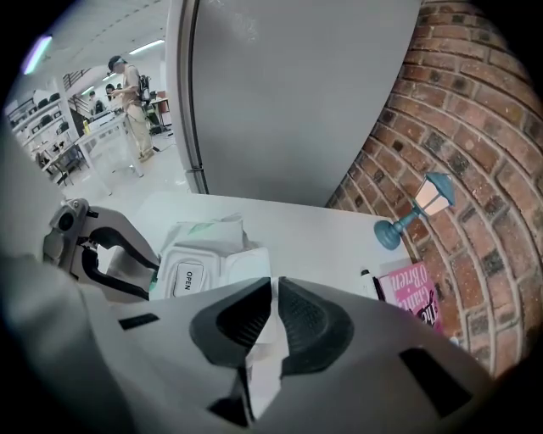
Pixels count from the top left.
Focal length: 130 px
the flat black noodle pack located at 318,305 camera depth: Not in this picture.
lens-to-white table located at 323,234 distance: 21.8cm.
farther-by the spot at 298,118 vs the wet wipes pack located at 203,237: 13.7cm.
